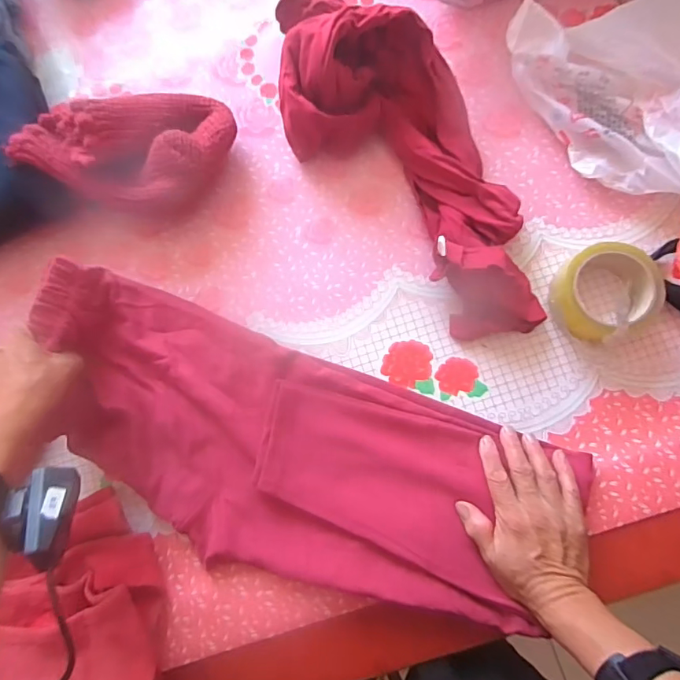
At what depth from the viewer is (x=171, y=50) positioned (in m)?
0.646

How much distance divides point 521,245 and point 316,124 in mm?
270

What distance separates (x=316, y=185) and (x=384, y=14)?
0.186 m

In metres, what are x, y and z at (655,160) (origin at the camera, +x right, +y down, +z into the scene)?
(0.330, -0.188, 0.529)

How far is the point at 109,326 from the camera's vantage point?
0.541 m

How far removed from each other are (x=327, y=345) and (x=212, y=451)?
17.5 cm

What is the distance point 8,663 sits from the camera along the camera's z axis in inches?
19.50

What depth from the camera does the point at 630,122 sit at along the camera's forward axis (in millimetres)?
559

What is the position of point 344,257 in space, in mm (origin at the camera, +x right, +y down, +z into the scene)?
(5, -97, 585)

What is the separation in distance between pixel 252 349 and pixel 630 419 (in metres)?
0.421

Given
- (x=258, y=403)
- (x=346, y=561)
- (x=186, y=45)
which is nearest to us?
(x=346, y=561)

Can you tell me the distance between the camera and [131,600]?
485mm

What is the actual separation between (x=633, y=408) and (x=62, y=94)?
795mm

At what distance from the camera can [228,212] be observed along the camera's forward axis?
597 millimetres

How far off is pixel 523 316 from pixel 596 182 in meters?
0.196

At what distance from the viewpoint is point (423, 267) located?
575 millimetres

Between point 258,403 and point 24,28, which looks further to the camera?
point 24,28

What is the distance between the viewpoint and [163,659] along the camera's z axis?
1.639 feet

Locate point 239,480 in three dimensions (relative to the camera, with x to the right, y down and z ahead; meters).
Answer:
(-0.110, 0.154, 0.534)

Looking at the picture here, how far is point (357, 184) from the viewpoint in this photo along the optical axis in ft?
1.971

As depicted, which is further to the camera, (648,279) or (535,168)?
(535,168)

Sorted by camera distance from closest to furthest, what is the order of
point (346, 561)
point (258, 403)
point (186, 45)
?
1. point (346, 561)
2. point (258, 403)
3. point (186, 45)

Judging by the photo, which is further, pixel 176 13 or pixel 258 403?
pixel 176 13
